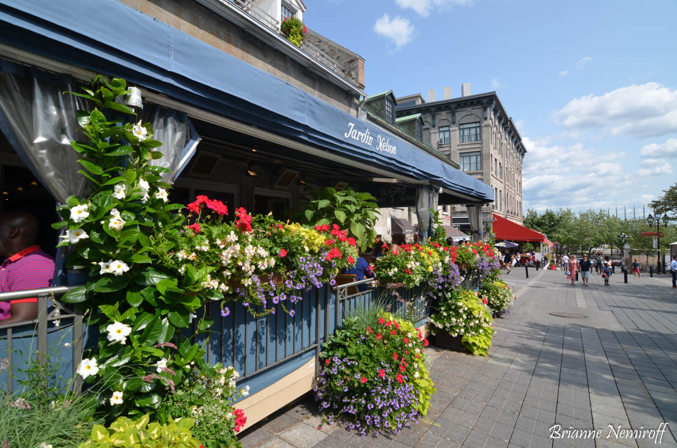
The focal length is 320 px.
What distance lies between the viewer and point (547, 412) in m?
3.89

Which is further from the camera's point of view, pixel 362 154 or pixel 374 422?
pixel 362 154

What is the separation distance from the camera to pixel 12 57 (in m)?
1.91

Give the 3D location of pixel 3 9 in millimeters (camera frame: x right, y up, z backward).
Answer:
(-1766, 1131, -1707)

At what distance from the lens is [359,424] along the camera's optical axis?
11.3 feet

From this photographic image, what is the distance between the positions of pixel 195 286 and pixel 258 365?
139cm

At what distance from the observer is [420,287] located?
19.0ft

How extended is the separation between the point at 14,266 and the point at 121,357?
3.88ft

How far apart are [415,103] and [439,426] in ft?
125

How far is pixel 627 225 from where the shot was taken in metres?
49.6

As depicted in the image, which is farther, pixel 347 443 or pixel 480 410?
pixel 480 410

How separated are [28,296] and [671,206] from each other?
1699 inches

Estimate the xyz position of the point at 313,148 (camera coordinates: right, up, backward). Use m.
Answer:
(-0.33, 0.99, -4.27)

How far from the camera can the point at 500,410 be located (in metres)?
3.93

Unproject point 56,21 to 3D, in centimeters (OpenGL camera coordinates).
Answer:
(-161, 116, -184)

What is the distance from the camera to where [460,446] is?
3230 millimetres

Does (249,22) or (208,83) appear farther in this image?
(249,22)

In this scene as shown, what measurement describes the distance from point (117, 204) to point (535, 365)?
6247 millimetres

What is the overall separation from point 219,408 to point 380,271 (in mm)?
2980

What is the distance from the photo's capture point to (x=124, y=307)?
81.3 inches

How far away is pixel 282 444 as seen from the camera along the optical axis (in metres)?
3.18

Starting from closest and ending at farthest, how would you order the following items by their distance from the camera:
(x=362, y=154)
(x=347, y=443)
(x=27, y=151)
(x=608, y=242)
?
(x=27, y=151)
(x=347, y=443)
(x=362, y=154)
(x=608, y=242)

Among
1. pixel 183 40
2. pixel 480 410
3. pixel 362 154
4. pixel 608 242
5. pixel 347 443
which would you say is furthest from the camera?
pixel 608 242
